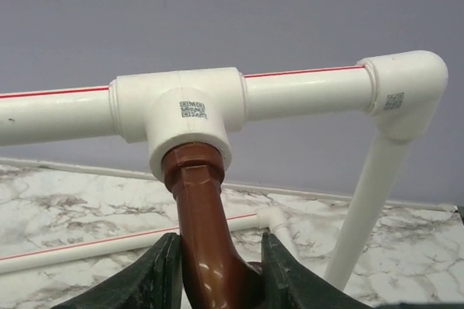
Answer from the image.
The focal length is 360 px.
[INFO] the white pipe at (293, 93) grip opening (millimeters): 22
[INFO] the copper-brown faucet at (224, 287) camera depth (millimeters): 118
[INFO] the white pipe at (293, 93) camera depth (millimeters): 186
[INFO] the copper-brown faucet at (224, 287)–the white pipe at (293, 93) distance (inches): 4.4
